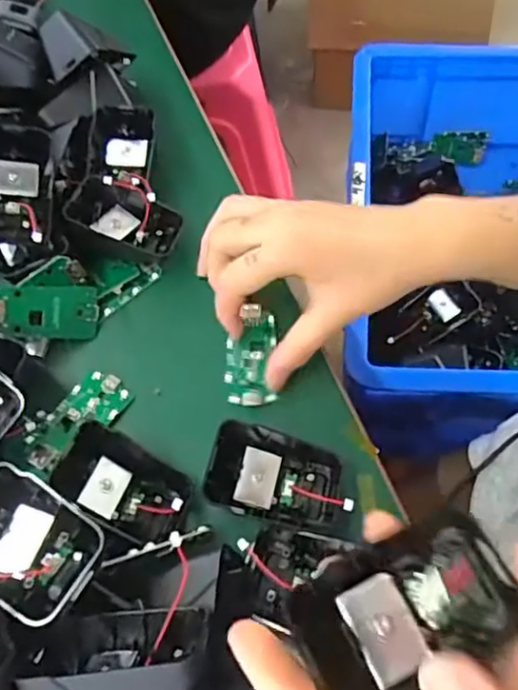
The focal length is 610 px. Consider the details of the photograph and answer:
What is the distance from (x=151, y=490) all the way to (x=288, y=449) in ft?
0.248

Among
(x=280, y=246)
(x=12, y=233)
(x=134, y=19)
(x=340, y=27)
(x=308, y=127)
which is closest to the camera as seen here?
(x=280, y=246)

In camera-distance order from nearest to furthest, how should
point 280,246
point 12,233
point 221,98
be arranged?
1. point 280,246
2. point 12,233
3. point 221,98

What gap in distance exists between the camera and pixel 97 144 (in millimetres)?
417

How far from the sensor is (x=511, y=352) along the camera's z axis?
56.9cm

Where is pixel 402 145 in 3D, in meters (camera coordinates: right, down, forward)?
(0.182, -0.255, 0.744)

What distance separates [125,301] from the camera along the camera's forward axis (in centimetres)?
39.3

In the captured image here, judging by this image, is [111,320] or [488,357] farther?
[488,357]

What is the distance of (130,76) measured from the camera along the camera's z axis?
0.469 meters

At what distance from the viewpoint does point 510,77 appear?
638 mm

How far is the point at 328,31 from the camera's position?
1143mm

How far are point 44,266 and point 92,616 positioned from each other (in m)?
0.191

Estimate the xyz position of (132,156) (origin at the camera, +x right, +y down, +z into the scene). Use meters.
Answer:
(-0.089, -0.134, 0.423)

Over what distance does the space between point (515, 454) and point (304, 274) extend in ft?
0.705

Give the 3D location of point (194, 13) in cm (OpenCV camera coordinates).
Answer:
(-8.2, -42.4, 74.7)

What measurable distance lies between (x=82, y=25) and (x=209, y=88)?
0.450 m

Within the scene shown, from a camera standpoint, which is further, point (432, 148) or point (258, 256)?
point (432, 148)

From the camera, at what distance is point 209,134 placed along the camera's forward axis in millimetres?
445

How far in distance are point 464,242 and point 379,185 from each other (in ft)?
1.074

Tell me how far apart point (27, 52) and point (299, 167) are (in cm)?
97.3

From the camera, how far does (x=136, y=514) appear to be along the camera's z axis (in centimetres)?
32.0

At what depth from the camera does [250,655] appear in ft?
0.629

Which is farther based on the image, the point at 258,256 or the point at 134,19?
the point at 134,19
